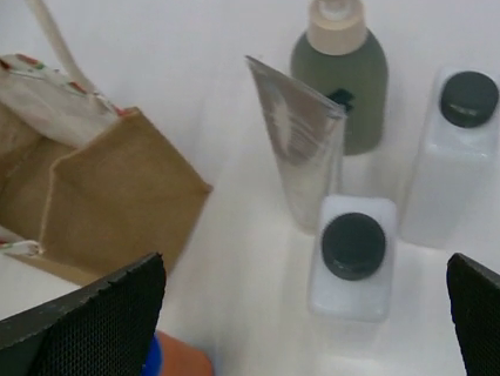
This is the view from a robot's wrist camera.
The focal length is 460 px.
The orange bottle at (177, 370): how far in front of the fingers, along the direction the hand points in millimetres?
26 millimetres

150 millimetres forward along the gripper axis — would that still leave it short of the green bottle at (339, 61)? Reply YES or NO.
YES

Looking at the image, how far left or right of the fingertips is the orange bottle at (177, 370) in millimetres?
left by 87 millimetres

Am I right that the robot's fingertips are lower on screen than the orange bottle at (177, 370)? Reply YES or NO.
NO

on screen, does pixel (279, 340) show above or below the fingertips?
below

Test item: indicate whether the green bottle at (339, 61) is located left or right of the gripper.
right

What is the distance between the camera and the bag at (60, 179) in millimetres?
311 millimetres

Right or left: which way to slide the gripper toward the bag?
left

